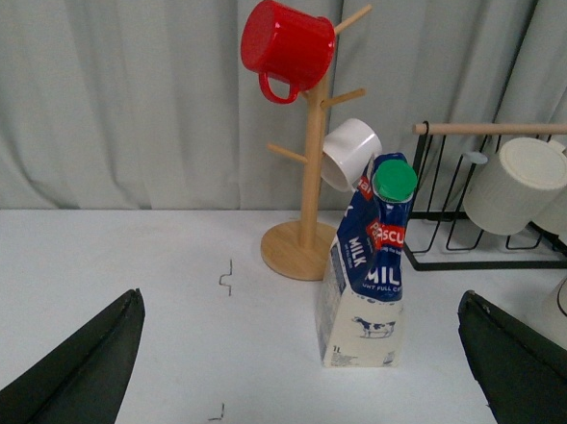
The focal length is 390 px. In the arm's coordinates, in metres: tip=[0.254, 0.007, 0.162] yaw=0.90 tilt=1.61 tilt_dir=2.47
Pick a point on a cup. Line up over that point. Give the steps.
Cup: at (288, 43)
Where the gripper would land: below the picture
Gap right in the picture ≈ 0.017 m
Gap up in the picture ≈ 0.297 m
Picture right, in the arm's axes = (cos(yaw), sin(yaw)) = (cos(0.90), sin(0.90)) = (0.622, 0.783)
Picture up, in the arm's axes = (-sin(yaw), cos(yaw)) = (-0.783, 0.622)
Move = gap right × picture right + gap up × picture up = 0.017 × (0.622, 0.783) + 0.297 × (-0.783, 0.622) = (-0.222, 0.198) m
Goal = tip + move = (0.254, 0.007) + (-0.222, 0.198) = (0.032, 0.205) m
Length of the move = √((-0.222)² + 0.198²) = 0.297 m
Lined up before moving (within 0.02 m)? 0.297 ≥ 0.02, so no
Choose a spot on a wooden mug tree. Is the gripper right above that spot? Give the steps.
Wooden mug tree: at (296, 245)
Where the gripper would land: below the picture
Gap right in the picture ≈ 0.047 m
Gap up in the picture ≈ 0.367 m
Picture right, in the arm's axes = (cos(yaw), sin(yaw)) = (cos(0.90), sin(0.90)) = (0.622, 0.783)
Picture up, in the arm's axes = (-sin(yaw), cos(yaw)) = (-0.783, 0.622)
Move = gap right × picture right + gap up × picture up = 0.047 × (0.622, 0.783) + 0.367 × (-0.783, 0.622) = (-0.258, 0.265) m
Goal = tip + move = (0.254, 0.007) + (-0.258, 0.265) = (-0.004, 0.272) m
Length of the move = √((-0.258)² + 0.265²) = 0.370 m
Lined up (within 0.02 m)? 0.370 ≥ 0.02, so no
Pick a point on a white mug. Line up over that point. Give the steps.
White mug: at (523, 177)
Where the gripper would land: below the picture
Gap right in the picture ≈ 0.276 m
Gap up in the picture ≈ 0.298 m
Picture right, in the arm's axes = (cos(yaw), sin(yaw)) = (cos(0.90), sin(0.90)) = (0.622, 0.783)
Picture up, in the arm's axes = (-sin(yaw), cos(yaw)) = (-0.783, 0.622)
Move = gap right × picture right + gap up × picture up = 0.276 × (0.622, 0.783) + 0.298 × (-0.783, 0.622) = (-0.062, 0.401) m
Goal = tip + move = (0.254, 0.007) + (-0.062, 0.401) = (0.192, 0.408) m
Length of the move = √((-0.062)² + 0.401²) = 0.406 m
Lined up before moving (within 0.02 m)? 0.406 ≥ 0.02, so no
